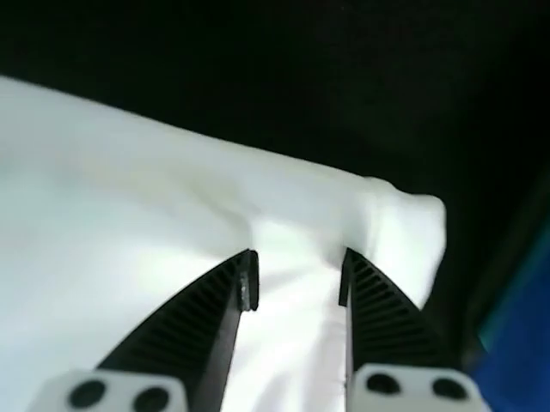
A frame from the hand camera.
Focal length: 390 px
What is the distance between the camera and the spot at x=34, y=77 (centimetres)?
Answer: 12.5 cm.
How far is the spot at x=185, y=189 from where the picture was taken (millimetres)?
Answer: 134 mm.
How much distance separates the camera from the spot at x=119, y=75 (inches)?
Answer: 4.9 in.
